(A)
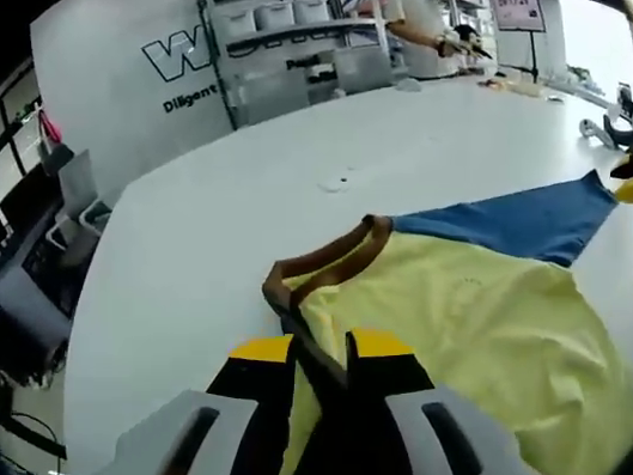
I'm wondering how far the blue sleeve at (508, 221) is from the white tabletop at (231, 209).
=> 0.375 m
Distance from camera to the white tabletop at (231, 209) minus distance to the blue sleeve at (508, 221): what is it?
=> 0.145 m
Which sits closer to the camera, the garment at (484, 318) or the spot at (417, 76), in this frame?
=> the garment at (484, 318)
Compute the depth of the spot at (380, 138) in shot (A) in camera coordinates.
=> 0.478 m
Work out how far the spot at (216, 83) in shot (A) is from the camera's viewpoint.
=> 1.925 m
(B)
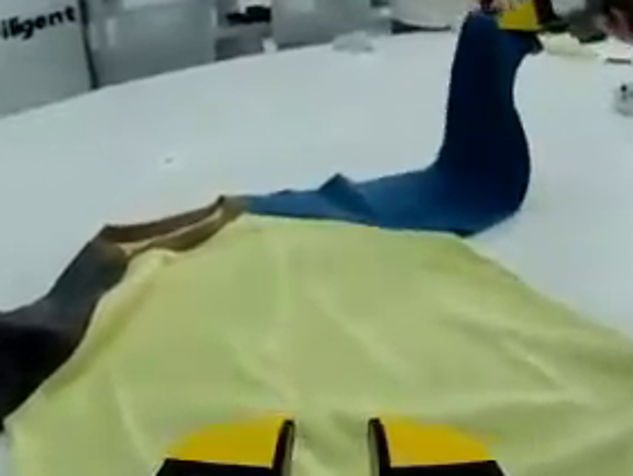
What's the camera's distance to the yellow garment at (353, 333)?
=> 0.301 m
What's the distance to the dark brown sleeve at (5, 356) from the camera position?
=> 0.247 m
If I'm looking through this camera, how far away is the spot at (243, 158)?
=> 0.567 m
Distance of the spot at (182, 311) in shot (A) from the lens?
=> 0.232 m
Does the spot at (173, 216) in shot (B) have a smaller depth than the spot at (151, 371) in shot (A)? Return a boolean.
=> false
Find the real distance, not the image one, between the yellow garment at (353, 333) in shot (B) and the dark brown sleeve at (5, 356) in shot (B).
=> 0.225 m
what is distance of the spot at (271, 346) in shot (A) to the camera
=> 0.096 m
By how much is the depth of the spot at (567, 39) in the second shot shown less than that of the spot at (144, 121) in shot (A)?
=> 0.384 m
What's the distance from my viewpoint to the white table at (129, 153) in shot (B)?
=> 0.613 m
